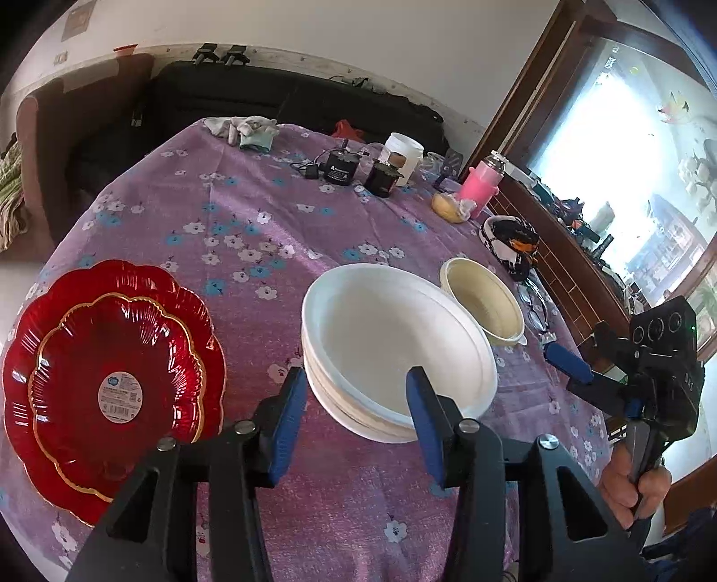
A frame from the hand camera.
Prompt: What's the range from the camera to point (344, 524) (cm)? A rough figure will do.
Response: 15

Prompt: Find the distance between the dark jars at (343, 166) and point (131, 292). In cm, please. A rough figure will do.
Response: 41

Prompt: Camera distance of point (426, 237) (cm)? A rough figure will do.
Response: 46

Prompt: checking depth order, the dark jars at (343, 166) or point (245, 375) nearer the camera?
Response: point (245, 375)

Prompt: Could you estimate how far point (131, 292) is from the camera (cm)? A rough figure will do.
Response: 17

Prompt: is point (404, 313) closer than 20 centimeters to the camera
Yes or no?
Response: no

